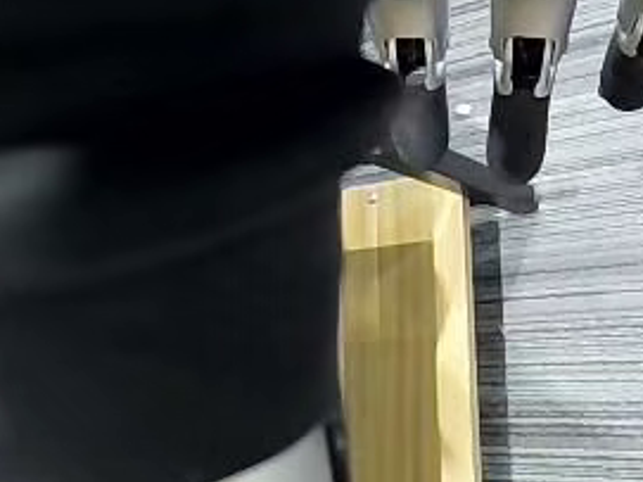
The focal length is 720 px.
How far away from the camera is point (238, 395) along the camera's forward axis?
0.07 meters

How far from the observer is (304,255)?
66mm

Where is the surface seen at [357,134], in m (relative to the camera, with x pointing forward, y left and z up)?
(0.062, -0.003, 0.009)

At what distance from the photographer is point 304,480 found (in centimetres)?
7.2

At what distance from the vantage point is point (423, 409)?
0.58 meters

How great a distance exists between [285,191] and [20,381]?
0.080 ft

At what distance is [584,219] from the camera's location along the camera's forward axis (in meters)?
0.61

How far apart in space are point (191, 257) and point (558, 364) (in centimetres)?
60.9

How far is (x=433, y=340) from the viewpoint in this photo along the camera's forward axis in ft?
1.92

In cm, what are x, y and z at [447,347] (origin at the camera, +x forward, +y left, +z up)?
(58.0, -10.2, -8.7)

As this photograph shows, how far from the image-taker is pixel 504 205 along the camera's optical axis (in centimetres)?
62.0

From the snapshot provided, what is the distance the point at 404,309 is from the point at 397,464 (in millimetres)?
125

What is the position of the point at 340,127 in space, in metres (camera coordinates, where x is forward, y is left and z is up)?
(0.061, -0.002, 0.010)

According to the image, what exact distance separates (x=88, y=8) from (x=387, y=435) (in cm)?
58.8

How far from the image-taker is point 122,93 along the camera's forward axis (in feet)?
0.17

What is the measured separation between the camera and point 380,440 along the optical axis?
1.993 ft
